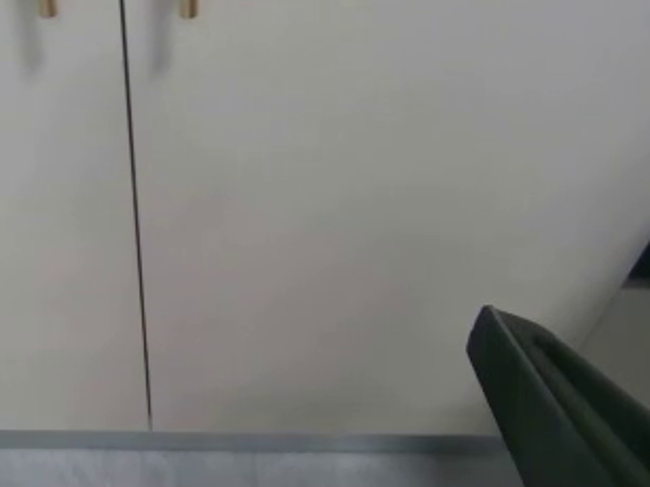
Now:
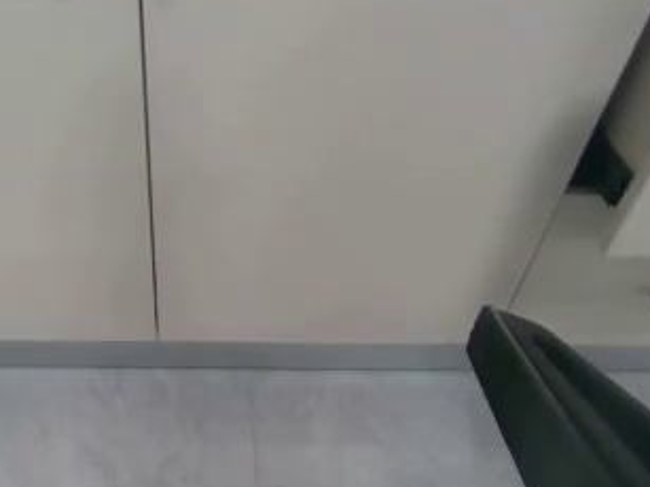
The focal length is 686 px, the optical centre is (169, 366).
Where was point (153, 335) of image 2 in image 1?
[145, 423]
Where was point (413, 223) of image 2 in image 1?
[445, 318]
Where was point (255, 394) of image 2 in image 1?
[259, 482]
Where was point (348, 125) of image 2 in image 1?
[374, 217]
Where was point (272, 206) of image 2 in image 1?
[282, 300]
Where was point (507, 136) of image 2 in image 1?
[559, 229]
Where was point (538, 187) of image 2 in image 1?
[592, 282]
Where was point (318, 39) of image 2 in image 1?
[342, 124]
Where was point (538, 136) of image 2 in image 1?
[596, 229]
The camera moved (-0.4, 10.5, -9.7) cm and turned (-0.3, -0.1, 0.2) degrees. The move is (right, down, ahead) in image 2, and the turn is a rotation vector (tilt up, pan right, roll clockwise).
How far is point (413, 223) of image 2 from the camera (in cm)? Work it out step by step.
Same point in image 1: (445, 318)
Lens distortion: small
Corrected for the turn = (445, 318) rotated by (0.3, 0.1, -0.2) degrees = (446, 313)
Parallax in y = 313 - 223 = 90 px
Pixels from centre = 313 - 366 = -53 px
Depth = (focal length × move down - pixels from centre × move ahead) / parallax = (686 × 10.5 - (-53) × (-9.7)) / 90 = (7203 - 514.1) / 90 = 6688.9 / 90 = 74.3 cm
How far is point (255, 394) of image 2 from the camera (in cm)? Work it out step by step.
Same point in image 1: (259, 482)
Lens distortion: small
Corrected for the turn = (259, 482) rotated by (0.3, 0.1, -0.2) degrees = (261, 478)
Parallax in y = 478 - 394 = 84 px
Pixels from centre = 478 - 366 = 112 px
Depth = (focal length × move down - pixels from centre × move ahead) / parallax = (686 × 10.5 - 112 × (-9.7)) / 84 = (7203 - (-1086.4)) / 84 = 8289.4 / 84 = 98.7 cm
